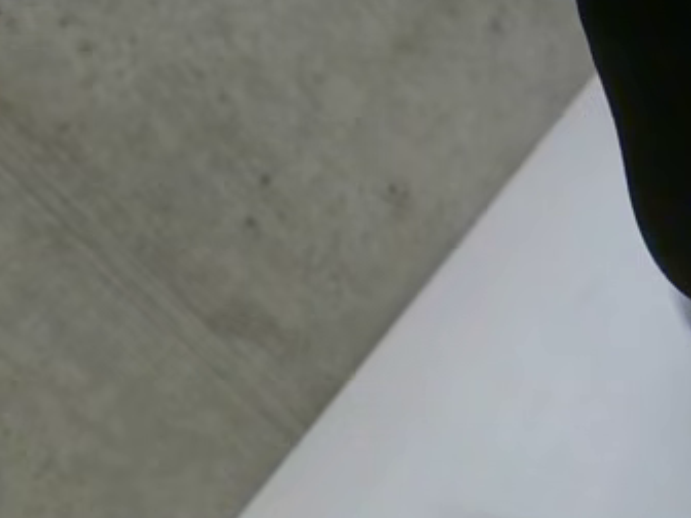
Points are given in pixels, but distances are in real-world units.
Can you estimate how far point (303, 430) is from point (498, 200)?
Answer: 27.3 centimeters
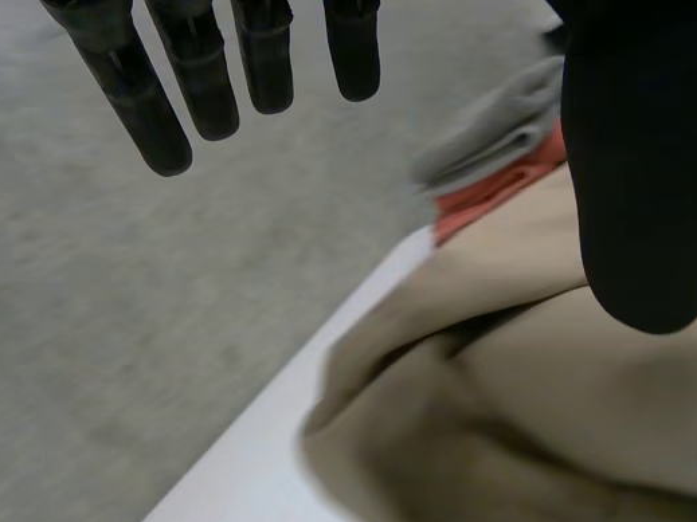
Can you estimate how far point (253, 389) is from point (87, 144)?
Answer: 40.9 centimeters
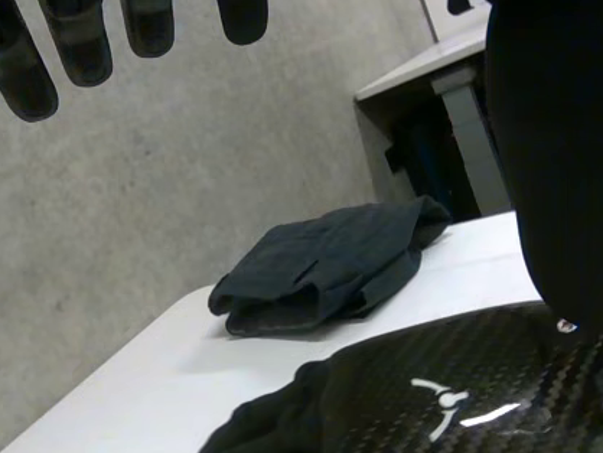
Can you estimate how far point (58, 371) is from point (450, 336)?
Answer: 67.9 centimeters
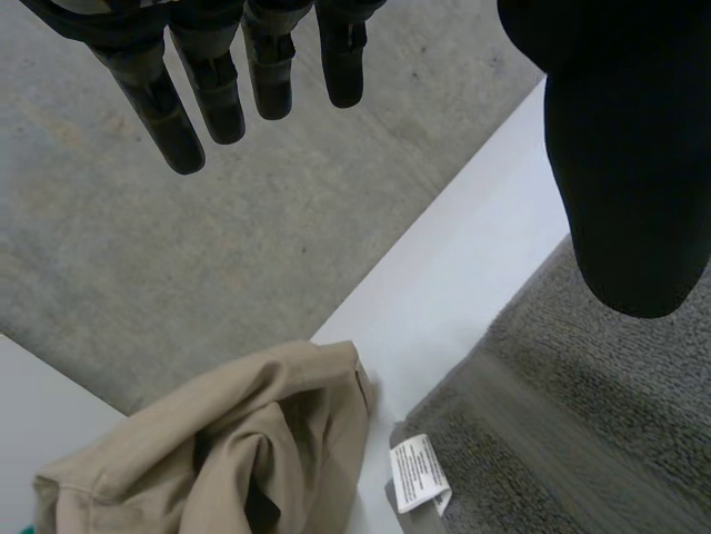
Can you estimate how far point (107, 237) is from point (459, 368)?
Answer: 52.3 centimeters
